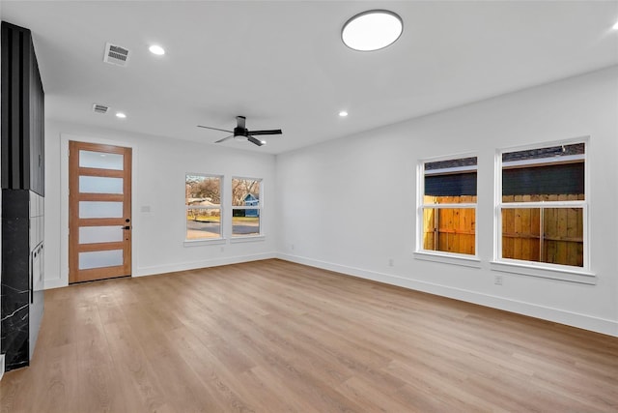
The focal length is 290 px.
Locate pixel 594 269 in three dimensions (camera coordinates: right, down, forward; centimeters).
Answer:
(309, 68, 313)

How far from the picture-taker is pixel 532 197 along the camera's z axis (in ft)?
12.2

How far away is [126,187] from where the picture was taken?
5555 mm

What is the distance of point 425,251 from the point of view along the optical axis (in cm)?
466

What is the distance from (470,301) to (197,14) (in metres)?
4.58

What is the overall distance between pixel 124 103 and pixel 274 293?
352cm

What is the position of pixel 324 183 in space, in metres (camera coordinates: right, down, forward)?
(0.35, -0.51, 6.40)

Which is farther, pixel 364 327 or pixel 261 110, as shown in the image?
pixel 261 110

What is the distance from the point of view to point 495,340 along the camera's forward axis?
2.89 meters

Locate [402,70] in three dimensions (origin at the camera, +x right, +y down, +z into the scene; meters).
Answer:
(1.00, -1.46, 3.10)

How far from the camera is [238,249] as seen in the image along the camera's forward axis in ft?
23.2

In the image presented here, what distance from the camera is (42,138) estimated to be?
10.8 ft

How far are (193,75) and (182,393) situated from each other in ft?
10.1

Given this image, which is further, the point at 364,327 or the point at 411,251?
the point at 411,251

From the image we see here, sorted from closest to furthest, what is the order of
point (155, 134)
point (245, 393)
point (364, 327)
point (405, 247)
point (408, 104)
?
point (245, 393), point (364, 327), point (408, 104), point (405, 247), point (155, 134)

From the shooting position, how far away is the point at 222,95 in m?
3.80

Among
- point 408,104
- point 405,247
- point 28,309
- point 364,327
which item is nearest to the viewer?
point 28,309

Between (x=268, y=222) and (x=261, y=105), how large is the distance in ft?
13.1

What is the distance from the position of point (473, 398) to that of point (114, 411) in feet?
7.96

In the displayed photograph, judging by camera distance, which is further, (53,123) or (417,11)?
(53,123)

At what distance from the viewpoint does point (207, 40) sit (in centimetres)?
257

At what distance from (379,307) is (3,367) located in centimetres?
374

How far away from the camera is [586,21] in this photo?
233 centimetres
